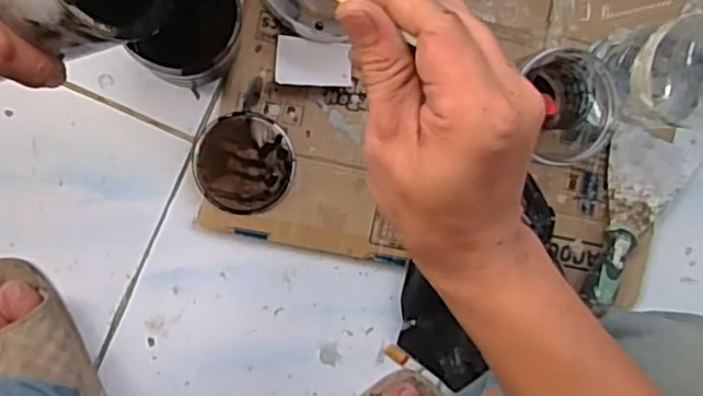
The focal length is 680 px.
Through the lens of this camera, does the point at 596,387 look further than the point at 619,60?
No

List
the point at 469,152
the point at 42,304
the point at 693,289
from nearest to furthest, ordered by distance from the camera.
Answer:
the point at 469,152
the point at 42,304
the point at 693,289

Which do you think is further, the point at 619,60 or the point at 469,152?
the point at 619,60

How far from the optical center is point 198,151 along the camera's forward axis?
0.581 meters

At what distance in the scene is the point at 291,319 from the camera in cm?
62.2

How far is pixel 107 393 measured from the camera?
59.7cm

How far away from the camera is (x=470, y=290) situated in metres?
0.283

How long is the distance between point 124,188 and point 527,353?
0.414 meters

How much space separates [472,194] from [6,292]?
0.447 m

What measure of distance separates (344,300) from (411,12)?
1.341ft

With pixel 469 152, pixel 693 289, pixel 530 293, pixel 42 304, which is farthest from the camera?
pixel 693 289

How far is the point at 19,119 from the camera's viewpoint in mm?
562

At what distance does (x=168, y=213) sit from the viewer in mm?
593

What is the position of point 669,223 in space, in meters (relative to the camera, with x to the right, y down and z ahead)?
(0.323, 0.026, 0.689)

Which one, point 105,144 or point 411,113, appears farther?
point 105,144

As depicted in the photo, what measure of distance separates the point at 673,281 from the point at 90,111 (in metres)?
0.584

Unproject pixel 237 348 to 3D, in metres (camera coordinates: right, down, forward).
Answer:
(-0.104, 0.137, 0.617)

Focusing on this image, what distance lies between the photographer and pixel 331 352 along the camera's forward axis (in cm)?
63.1

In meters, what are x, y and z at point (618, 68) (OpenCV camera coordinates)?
(0.226, -0.110, 0.574)

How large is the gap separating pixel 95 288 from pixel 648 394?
458 mm

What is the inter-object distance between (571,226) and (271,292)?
0.291m

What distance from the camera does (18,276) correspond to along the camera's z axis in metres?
0.564

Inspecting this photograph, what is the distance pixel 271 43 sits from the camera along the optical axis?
0.585 meters
